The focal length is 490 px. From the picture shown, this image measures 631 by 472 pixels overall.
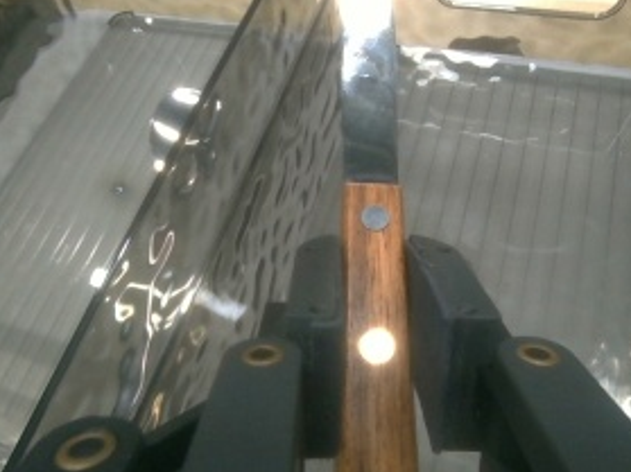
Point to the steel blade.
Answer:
[367, 86]

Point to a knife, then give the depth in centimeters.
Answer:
(372, 310), 8.5 centimeters

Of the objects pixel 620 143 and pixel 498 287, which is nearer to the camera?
pixel 498 287

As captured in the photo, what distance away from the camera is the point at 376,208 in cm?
8.9

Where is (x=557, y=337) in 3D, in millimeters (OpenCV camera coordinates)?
(99, 42, 197)

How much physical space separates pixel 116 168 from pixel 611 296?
9.89 inches

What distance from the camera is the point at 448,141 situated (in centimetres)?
24.7

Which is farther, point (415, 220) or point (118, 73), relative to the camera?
point (118, 73)

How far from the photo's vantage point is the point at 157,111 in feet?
0.895

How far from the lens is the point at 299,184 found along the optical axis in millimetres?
208

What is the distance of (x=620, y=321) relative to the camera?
0.196 meters

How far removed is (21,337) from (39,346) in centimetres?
1.1

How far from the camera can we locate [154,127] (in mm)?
269

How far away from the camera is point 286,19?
0.231 metres

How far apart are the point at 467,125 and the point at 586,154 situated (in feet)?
0.192

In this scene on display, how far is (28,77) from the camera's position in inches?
11.43

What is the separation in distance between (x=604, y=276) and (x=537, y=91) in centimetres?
10.4

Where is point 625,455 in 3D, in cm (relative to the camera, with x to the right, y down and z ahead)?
(3.2, 2.3, 4.9)

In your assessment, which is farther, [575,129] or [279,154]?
[575,129]
